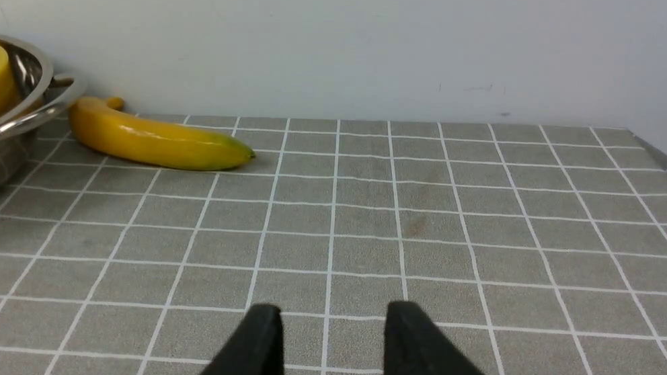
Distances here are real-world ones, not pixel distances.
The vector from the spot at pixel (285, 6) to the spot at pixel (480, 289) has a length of 28.7cm.
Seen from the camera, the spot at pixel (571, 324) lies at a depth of 35.1cm.
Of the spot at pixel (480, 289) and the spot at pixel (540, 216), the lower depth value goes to the spot at pixel (480, 289).
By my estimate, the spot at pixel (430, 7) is 51.2cm from the camera.
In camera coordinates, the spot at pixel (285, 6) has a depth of 51.3cm.
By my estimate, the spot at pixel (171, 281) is 37.1cm from the camera.
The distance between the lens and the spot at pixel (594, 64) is 53.9cm.
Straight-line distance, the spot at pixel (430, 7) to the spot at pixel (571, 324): 28.3cm.
